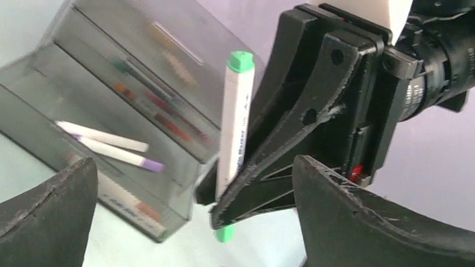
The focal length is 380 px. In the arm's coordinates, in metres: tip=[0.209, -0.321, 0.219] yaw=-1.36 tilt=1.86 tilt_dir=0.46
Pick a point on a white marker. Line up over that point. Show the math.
White marker: at (241, 66)
Spot straight below the gripper: below the picture
Error right in the picture ≈ -0.001 m
Error up in the picture ≈ 0.042 m
Picture right, in the arm's axes = (cos(yaw), sin(yaw)) = (cos(-1.36), sin(-1.36)) = (0.209, -0.978)
Picture up, in the arm's axes = (-sin(yaw), cos(yaw)) = (0.978, 0.209)
Move = error right · picture right + error up · picture up = -0.001 · (0.209, -0.978) + 0.042 · (0.978, 0.209) = (0.041, 0.010) m
Goal = tip + move = (0.209, -0.321) + (0.041, 0.010) = (0.250, -0.311) m
Length of the move = √(0.041² + 0.010²) = 0.042 m
Already lined up (within 0.02 m)? 0.042 ≥ 0.02, so no
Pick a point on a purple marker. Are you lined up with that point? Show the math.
Purple marker: at (134, 159)
Spot straight below the gripper: below the picture
Error right in the picture ≈ 0.052 m
Error up in the picture ≈ 0.261 m
Picture right, in the arm's axes = (cos(yaw), sin(yaw)) = (cos(-1.36), sin(-1.36)) = (0.209, -0.978)
Picture up, in the arm's axes = (-sin(yaw), cos(yaw)) = (0.978, 0.209)
Move = error right · picture right + error up · picture up = 0.052 · (0.209, -0.978) + 0.261 · (0.978, 0.209) = (0.266, 0.004) m
Goal = tip + move = (0.209, -0.321) + (0.266, 0.004) = (0.475, -0.317) m
Length of the move = √(0.266² + 0.004²) = 0.266 m
Lined up (within 0.02 m)? 0.266 ≥ 0.02, so no
